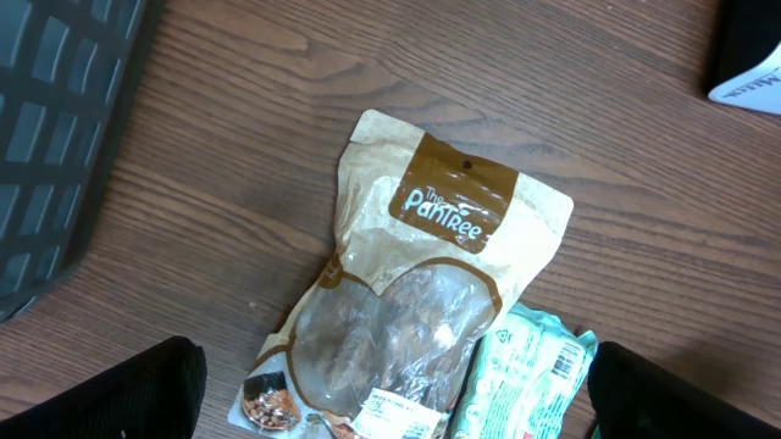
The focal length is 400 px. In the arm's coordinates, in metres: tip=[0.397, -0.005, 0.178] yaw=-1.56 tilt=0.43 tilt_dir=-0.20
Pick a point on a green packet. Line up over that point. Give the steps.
Green packet: pixel (532, 361)
Going straight down, the gripper lands at: (367, 266)
Error right in the image ≈ 0.113 m
Error up in the image ≈ -0.068 m
Image right, in the arm's axes = (cos(yaw), sin(yaw)) = (cos(-1.56), sin(-1.56)) = (0.011, -1.000)
Image up, in the arm's axes = (-sin(yaw), cos(yaw)) = (1.000, 0.011)
Move = error right · image right + error up · image up = 0.113 · (0.011, -1.000) + (-0.068) · (1.000, 0.011) = (-0.067, -0.114) m
New position = tip + move = (0.397, -0.005) + (-0.067, -0.114) = (0.330, -0.119) m
Length of the move = √((-0.067)² + (-0.114)²) = 0.132 m
Lined up before moving (within 0.02 m)? 0.132 ≥ 0.02, so no
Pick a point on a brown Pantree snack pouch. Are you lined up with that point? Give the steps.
Brown Pantree snack pouch: pixel (452, 224)
Going straight down, the gripper lands at: (367, 266)
Error right in the image ≈ 0.054 m
Error up in the image ≈ 0.025 m
Image right, in the arm's axes = (cos(yaw), sin(yaw)) = (cos(-1.56), sin(-1.56)) = (0.011, -1.000)
Image up, in the arm's axes = (-sin(yaw), cos(yaw)) = (1.000, 0.011)
Move = error right · image right + error up · image up = 0.054 · (0.011, -1.000) + 0.025 · (1.000, 0.011) = (0.026, -0.054) m
New position = tip + move = (0.397, -0.005) + (0.026, -0.054) = (0.423, -0.059) m
Length of the move = √(0.026² + (-0.054)²) = 0.060 m
Lined up (within 0.02 m)? 0.060 ≥ 0.02, so no
